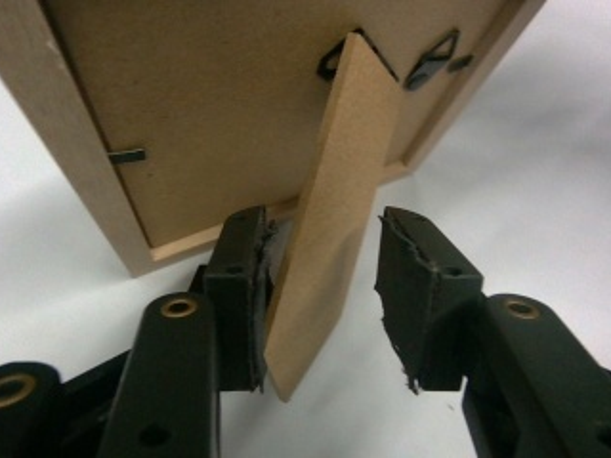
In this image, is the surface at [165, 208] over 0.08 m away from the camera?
Yes
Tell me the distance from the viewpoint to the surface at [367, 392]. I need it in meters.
0.132 m
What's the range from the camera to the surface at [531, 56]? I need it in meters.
0.237 m
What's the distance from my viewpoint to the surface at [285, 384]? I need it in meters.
0.118 m
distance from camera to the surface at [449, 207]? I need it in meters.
0.174 m
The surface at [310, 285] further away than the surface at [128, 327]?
No
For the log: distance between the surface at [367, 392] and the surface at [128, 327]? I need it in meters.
0.080 m
